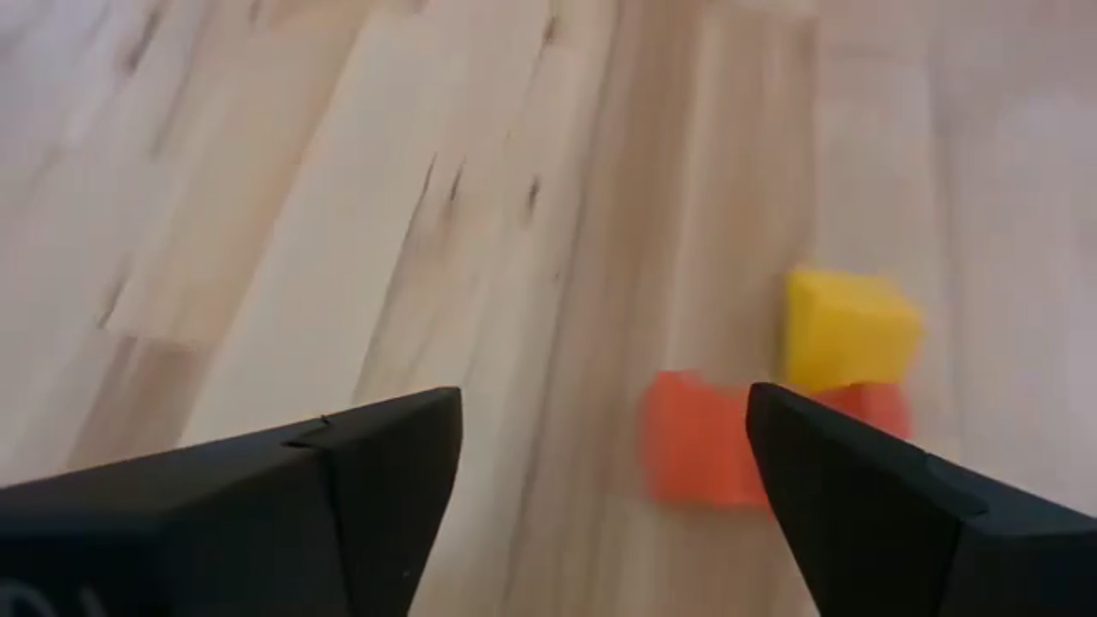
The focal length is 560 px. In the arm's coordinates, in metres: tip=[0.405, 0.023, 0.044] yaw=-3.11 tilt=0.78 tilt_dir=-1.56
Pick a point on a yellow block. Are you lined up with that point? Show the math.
Yellow block: at (844, 326)
Where the gripper would land if it went straight down: (588, 456)
Error right in the image ≈ 0.071 m
Error up in the image ≈ 0.033 m
Image right, in the arm's axes = (cos(yaw), sin(yaw)) = (cos(-3.11), sin(-3.11)) = (-1.000, -0.032)
Image up, in the arm's axes = (-sin(yaw), cos(yaw)) = (0.032, -1.000)
Move = error right × image right + error up × image up = 0.071 × (-1.000, -0.032) + 0.033 × (0.032, -1.000) = (-0.070, -0.035) m
New position = tip + move = (0.405, 0.023) + (-0.070, -0.035) = (0.335, -0.012) m
Distance to move = √((-0.070)² + (-0.035)²) = 0.078 m
Lined up (within 0.02 m)? 0.078 ≥ 0.02, so no
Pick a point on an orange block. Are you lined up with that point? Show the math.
Orange block: at (701, 439)
Where the gripper would land if it went straight down: (588, 456)
Error right in the image ≈ 0.029 m
Error up in the image ≈ 0.002 m
Image right, in the arm's axes = (cos(yaw), sin(yaw)) = (cos(-3.11), sin(-3.11)) = (-1.000, -0.032)
Image up, in the arm's axes = (-sin(yaw), cos(yaw)) = (0.032, -1.000)
Move = error right × image right + error up × image up = 0.029 × (-1.000, -0.032) + 0.002 × (0.032, -1.000) = (-0.029, -0.003) m
New position = tip + move = (0.405, 0.023) + (-0.029, -0.003) = (0.376, 0.020) m
Distance to move = √((-0.029)² + (-0.003)²) = 0.029 m
Lined up (within 0.02 m)? 0.029 ≥ 0.02, so no
